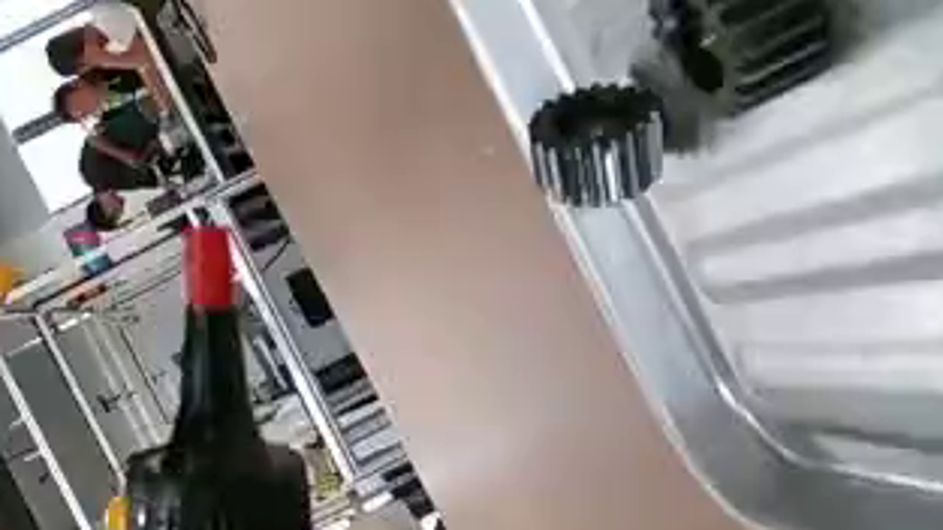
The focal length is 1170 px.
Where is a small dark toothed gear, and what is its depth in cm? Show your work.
Location: (592, 134)
Opposite edges: (530, 152), (662, 140)
Span in the image = √((662 - 530)² + (152 - 140)²) = 133 px
True span ≈ 2.2 cm
Distance = focal length × true span / span in the image = 1170 × 2.2 / 133 = 19.4 cm
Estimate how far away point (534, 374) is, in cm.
41.9
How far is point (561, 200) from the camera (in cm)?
20.4
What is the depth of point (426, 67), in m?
0.347
